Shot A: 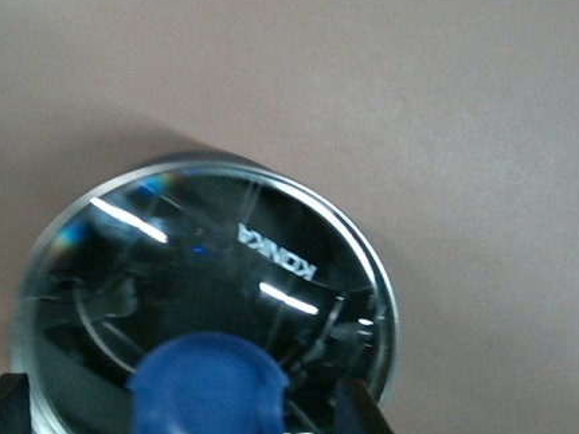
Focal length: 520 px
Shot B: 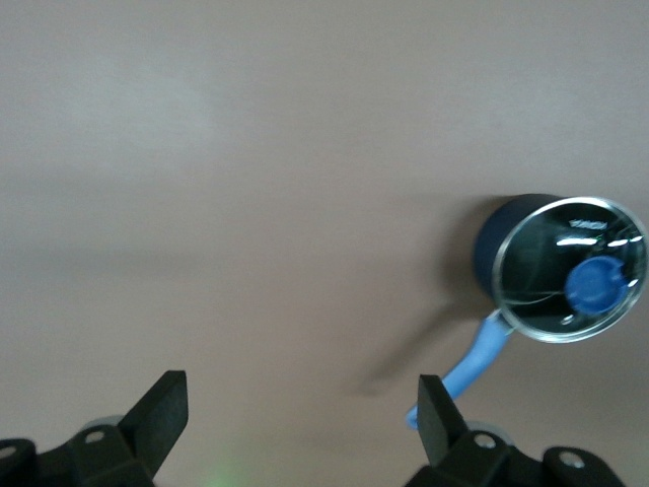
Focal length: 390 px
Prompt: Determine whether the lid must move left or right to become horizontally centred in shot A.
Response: right

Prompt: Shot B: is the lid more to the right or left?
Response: right

